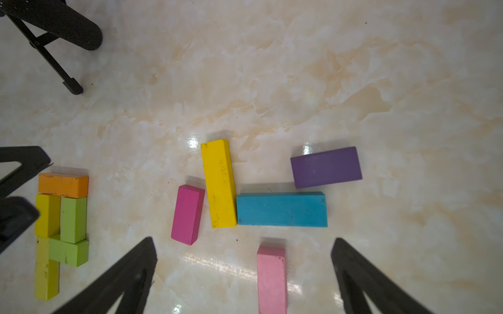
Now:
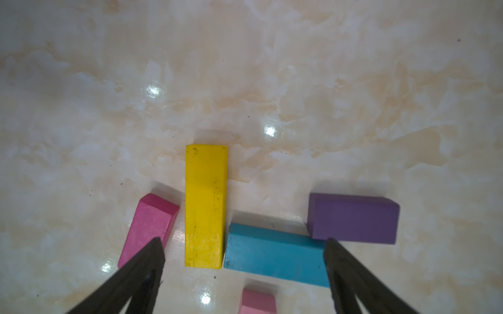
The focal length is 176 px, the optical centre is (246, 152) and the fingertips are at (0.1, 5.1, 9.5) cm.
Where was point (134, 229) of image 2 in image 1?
[177, 211]
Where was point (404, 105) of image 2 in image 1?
[342, 77]
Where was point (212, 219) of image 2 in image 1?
[224, 189]
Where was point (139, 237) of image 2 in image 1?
[181, 216]
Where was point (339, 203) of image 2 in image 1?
[309, 157]
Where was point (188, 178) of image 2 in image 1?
[204, 165]
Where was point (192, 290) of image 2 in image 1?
[223, 255]
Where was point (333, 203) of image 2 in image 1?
[304, 158]
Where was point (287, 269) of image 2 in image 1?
[284, 216]
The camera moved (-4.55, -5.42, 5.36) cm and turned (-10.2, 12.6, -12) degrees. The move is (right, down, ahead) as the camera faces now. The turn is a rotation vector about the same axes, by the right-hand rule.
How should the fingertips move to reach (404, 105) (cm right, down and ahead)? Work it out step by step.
Match in image 1: (342, 77)
Lens distortion: small
Corrected for the turn = (342, 77) rotated by (10.2, -12.6, 12) degrees = (318, 65)
Parallax in x = 318 - 404 = -86 px
Pixels from centre = 318 - 246 = 72 px
Depth = (focal length × move right - pixels from centre × move ahead) / parallax = (176 × (-4.55) - 72 × 5.36) / (-86) = (-800.8 - 385.92) / (-86) = -1186.72 / (-86) = 13.8 cm
Right of the camera ≈ 12.5 cm
Down from the camera ≈ -3.4 cm
Offset = (right, down, depth) - fingertips = (12.5, -3.4, 13.8) - (0.1, 5.1, 9.5) = (12.4, -8.5, 4.3) cm
Between the fingers? no
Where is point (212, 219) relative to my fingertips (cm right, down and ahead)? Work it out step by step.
Match in image 1: (224, 189)
Lens distortion: small
Corrected for the turn = (224, 189) rotated by (10.2, -12.6, 12) degrees = (180, 149)
Parallax in y = 149 - 219 = -70 px
Pixels from centre = 149 - 152 = -3 px
Depth = (focal length × move down - pixels from centre × move ahead) / parallax = (176 × (-5.42) - (-3) × 5.36) / (-70) = (-953.92 - (-16.08)) / (-70) = -937.84 / (-70) = 13.4 cm
Right of the camera ≈ -2.6 cm
Down from the camera ≈ 4.8 cm
Offset = (right, down, depth) - fingertips = (-2.6, 4.8, 13.4) - (0.1, 5.1, 9.5) = (-2.7, -0.3, 3.9) cm
Between the fingers? no
